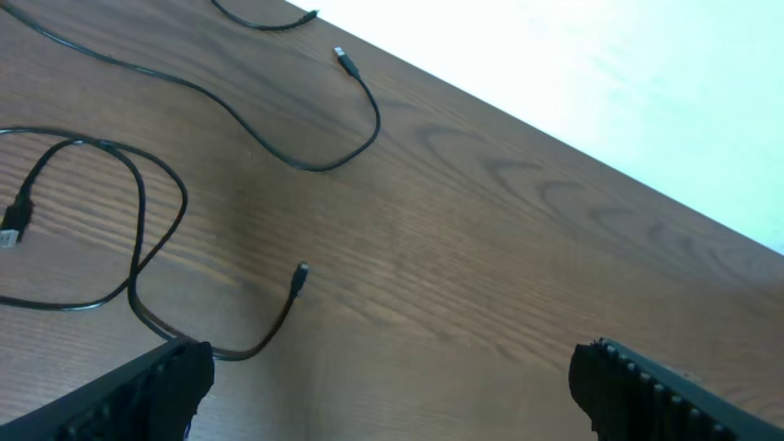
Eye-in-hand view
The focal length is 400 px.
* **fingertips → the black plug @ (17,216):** 0.388 m
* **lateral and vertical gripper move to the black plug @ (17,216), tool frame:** left by 0.311 m; down by 0.067 m
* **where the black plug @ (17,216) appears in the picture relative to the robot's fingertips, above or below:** above
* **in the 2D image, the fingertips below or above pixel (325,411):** above
